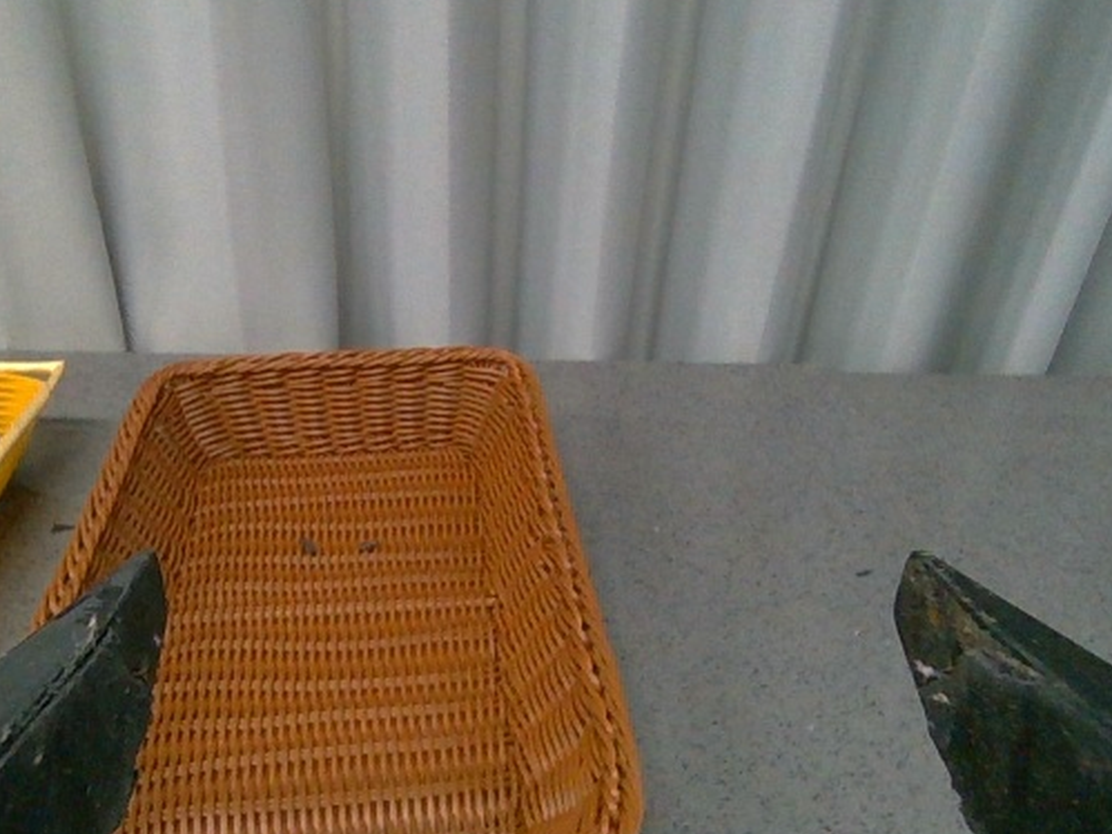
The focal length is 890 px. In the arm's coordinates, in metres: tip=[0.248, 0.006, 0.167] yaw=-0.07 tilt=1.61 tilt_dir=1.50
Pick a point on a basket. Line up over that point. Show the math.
Basket: pixel (391, 710)
Going straight down, the gripper lands: below the picture
Gap right in the picture: about -0.036 m
Gap up in the picture: about 0.205 m
Picture right, in the arm's axes = (cos(yaw), sin(yaw)) = (cos(-0.07), sin(-0.07)) = (0.998, -0.070)
Picture up, in the arm's axes = (-sin(yaw), cos(yaw)) = (0.070, 0.998)
Move = gap right * picture right + gap up * picture up = -0.036 * (0.998, -0.070) + 0.205 * (0.070, 0.998) = (-0.022, 0.207) m
Target = tip + move = (0.248, 0.006) + (-0.022, 0.207) = (0.226, 0.213) m
Distance to move = sqrt((-0.022)^2 + 0.207^2) = 0.208 m
Lined up to begin with (within 0.02 m)? 0.208 >= 0.02, so no
